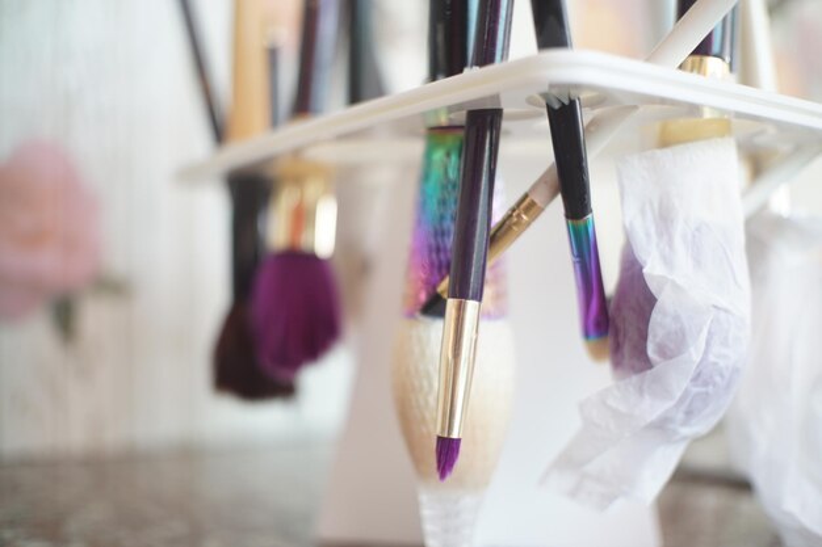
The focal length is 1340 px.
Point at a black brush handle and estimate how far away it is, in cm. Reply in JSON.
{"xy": [474, 205], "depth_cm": 29.8}
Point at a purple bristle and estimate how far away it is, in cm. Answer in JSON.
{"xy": [294, 312], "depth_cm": 42.2}
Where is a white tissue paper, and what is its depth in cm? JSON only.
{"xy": [666, 325], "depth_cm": 30.4}
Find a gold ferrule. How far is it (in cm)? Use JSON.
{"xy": [456, 365], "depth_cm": 29.6}
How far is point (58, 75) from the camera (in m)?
0.508
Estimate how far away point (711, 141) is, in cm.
31.4
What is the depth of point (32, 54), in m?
0.501
